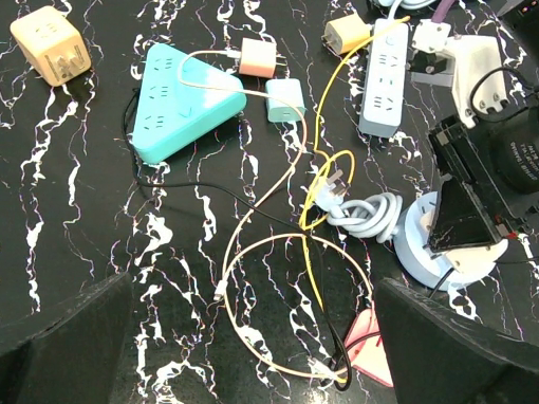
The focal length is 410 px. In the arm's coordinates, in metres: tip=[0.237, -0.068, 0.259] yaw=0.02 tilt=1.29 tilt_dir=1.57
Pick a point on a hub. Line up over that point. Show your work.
Hub: at (419, 250)
Going straight down, the gripper lands at: (241, 362)
Error right in the image ≈ 0.170 m
Error up in the image ≈ 0.104 m
Image right, in the arm's axes = (cos(yaw), sin(yaw)) = (cos(0.02), sin(0.02)) = (1.000, 0.020)
Image up, in the arm's axes = (-sin(yaw), cos(yaw)) = (-0.020, 1.000)
Move = error right × image right + error up × image up = 0.170 × (1.000, 0.020) + 0.104 × (-0.020, 1.000) = (0.168, 0.107) m
New position = tip + move = (0.237, -0.068) + (0.168, 0.107) = (0.405, 0.039) m
Distance to move = √(0.168² + 0.107²) = 0.199 m
Lined up before the move (within 0.02 m)? 0.199 ≥ 0.02, so no
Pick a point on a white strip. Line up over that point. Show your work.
White strip: at (386, 78)
Going straight down, the gripper lands at: (241, 362)
Error right in the image ≈ 0.167 m
Error up in the image ≈ 0.326 m
Image right, in the arm's axes = (cos(yaw), sin(yaw)) = (cos(0.02), sin(0.02)) = (1.000, 0.020)
Image up, in the arm's axes = (-sin(yaw), cos(yaw)) = (-0.020, 1.000)
Move = error right × image right + error up × image up = 0.167 × (1.000, 0.020) + 0.326 × (-0.020, 1.000) = (0.160, 0.329) m
New position = tip + move = (0.237, -0.068) + (0.160, 0.329) = (0.397, 0.261) m
Distance to move = √(0.160² + 0.329²) = 0.366 m
Lined up before the move (within 0.02 m)? 0.366 ≥ 0.02, so no
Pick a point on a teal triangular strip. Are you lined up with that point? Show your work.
Teal triangular strip: at (181, 99)
Going straight down, the gripper lands at: (241, 362)
Error right in the image ≈ -0.073 m
Error up in the image ≈ 0.268 m
Image right, in the arm's axes = (cos(yaw), sin(yaw)) = (cos(0.02), sin(0.02)) = (1.000, 0.020)
Image up, in the arm's axes = (-sin(yaw), cos(yaw)) = (-0.020, 1.000)
Move = error right × image right + error up × image up = -0.073 × (1.000, 0.020) + 0.268 × (-0.020, 1.000) = (-0.078, 0.267) m
New position = tip + move = (0.237, -0.068) + (-0.078, 0.267) = (0.159, 0.199) m
Distance to move = √((-0.078)² + 0.267²) = 0.278 m
Lined up (within 0.02 m)? 0.278 ≥ 0.02, so no
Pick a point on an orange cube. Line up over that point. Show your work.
Orange cube: at (52, 44)
Going straight down, the gripper lands at: (241, 362)
Error right in the image ≈ -0.217 m
Error up in the image ≈ 0.322 m
Image right, in the arm's axes = (cos(yaw), sin(yaw)) = (cos(0.02), sin(0.02)) = (1.000, 0.020)
Image up, in the arm's axes = (-sin(yaw), cos(yaw)) = (-0.020, 1.000)
Move = error right × image right + error up × image up = -0.217 × (1.000, 0.020) + 0.322 × (-0.020, 1.000) = (-0.223, 0.318) m
New position = tip + move = (0.237, -0.068) + (-0.223, 0.318) = (0.014, 0.250) m
Distance to move = √((-0.223)² + 0.318²) = 0.388 m
Lined up before the move (within 0.02 m)? 0.388 ≥ 0.02, so no
